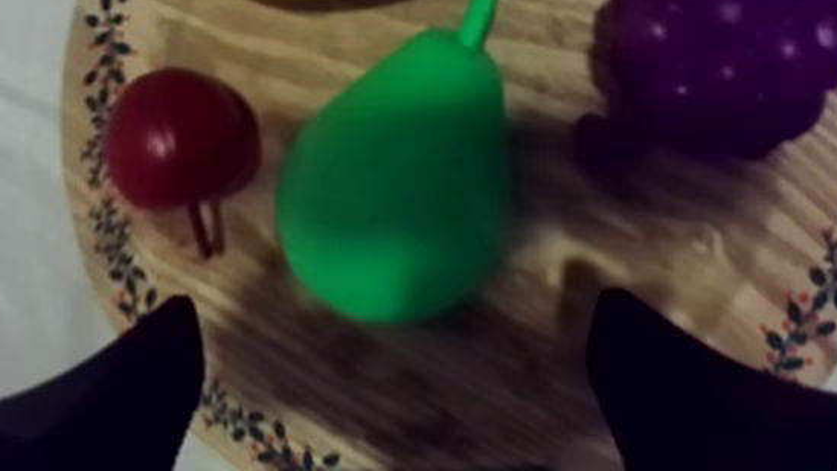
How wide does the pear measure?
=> About 6.0 centimeters
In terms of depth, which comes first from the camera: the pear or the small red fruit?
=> The pear
